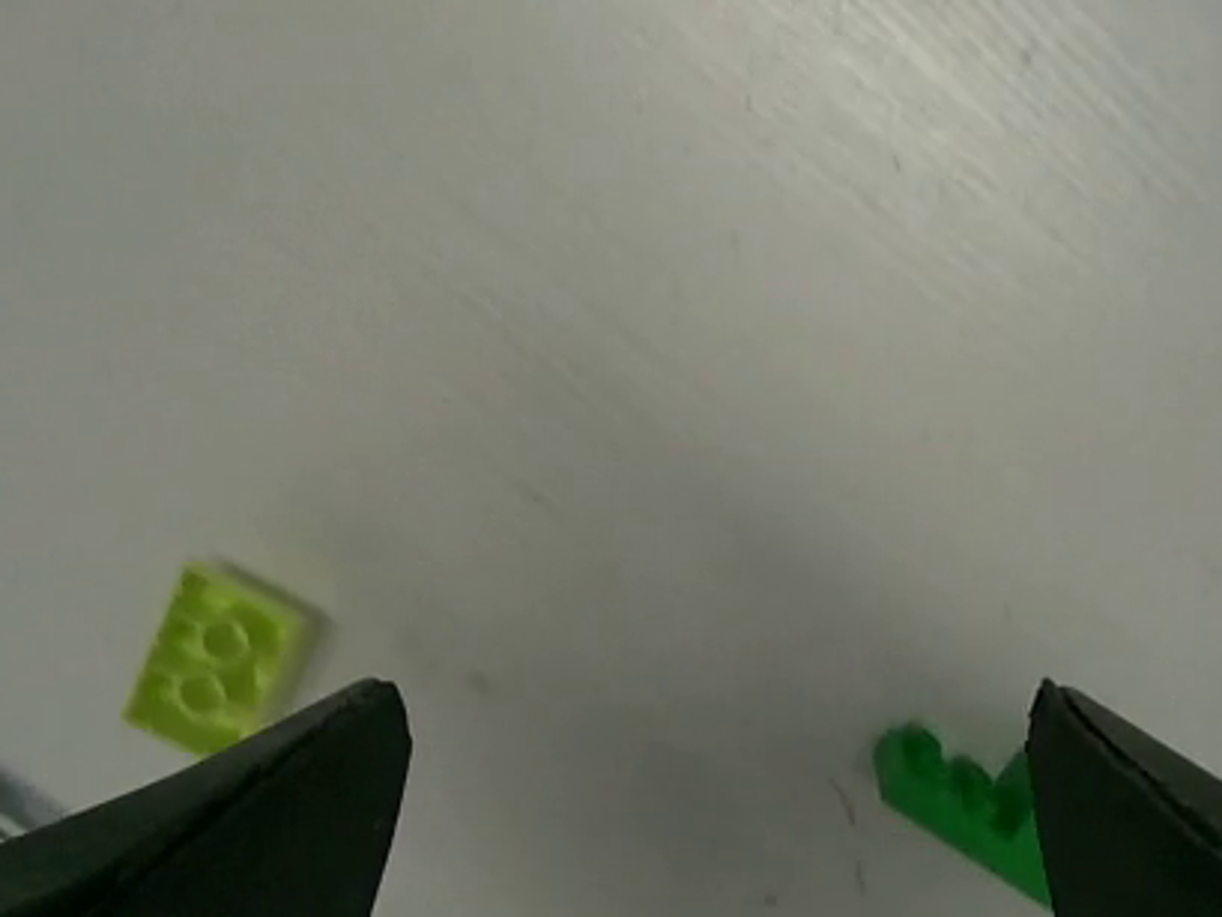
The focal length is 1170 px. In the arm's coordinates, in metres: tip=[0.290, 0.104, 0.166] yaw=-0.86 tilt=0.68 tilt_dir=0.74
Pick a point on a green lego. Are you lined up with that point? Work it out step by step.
Green lego: pixel (231, 649)
Going straight down, the gripper lands at: (755, 523)
Offset right in the picture ≈ -0.130 m
Offset up in the picture ≈ -0.031 m
Picture right, in the arm's axes = (cos(yaw), sin(yaw)) = (cos(-0.86), sin(-0.86)) = (0.652, -0.758)
Picture up, in the arm's axes = (-sin(yaw), cos(yaw)) = (0.758, 0.652)
Move = offset right × picture right + offset up × picture up = -0.130 × (0.652, -0.758) + (-0.031) × (0.758, 0.652) = (-0.108, 0.078) m
New position = tip + move = (0.290, 0.104) + (-0.108, 0.078) = (0.182, 0.182) m
Length of the move = √((-0.108)² + 0.078²) = 0.133 m
Lined up (within 0.02 m)? 0.133 ≥ 0.02, so no
